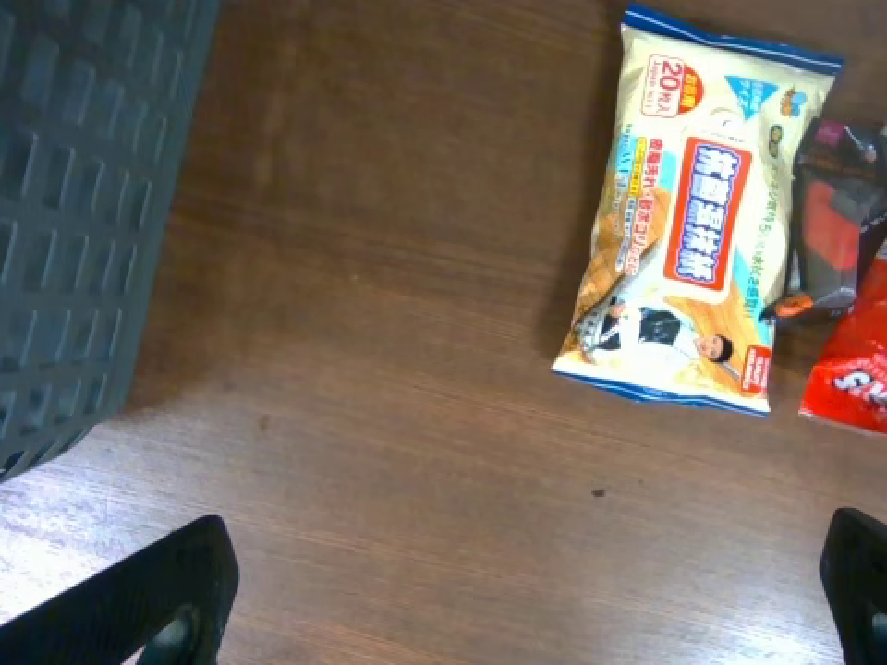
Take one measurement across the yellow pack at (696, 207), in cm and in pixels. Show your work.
Real size ≈ 22.2 cm
Edges: (656, 399), (733, 38)
Apparent size = √((733 − 656)² + (399 − 38)²) = 369 px
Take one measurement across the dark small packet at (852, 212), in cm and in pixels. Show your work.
Real size ≈ 11.9 cm
Edges: (817, 318), (878, 134)
Apparent size = √((878 − 817)² + (318 − 134)²) = 194 px
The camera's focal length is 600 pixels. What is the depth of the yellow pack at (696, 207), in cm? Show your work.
Distance from the camera = focal length × real size ÷ apparent size = 600 × 22.2 ÷ 369 = 36.1 cm
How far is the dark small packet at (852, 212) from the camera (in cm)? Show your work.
Distance from the camera = focal length × real size ÷ apparent size = 600 × 11.9 ÷ 194 = 36.8 cm
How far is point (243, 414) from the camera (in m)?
0.377
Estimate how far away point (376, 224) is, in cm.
37.8
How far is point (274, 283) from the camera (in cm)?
37.7
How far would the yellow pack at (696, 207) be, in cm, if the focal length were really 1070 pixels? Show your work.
Distance from the camera = focal length × real size ÷ apparent size = 1070 × 22.2 ÷ 369 = 64.4 cm
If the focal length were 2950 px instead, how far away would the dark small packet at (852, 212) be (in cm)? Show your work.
Distance from the camera = focal length × real size ÷ apparent size = 2950 × 11.9 ÷ 194 = 181.0 cm
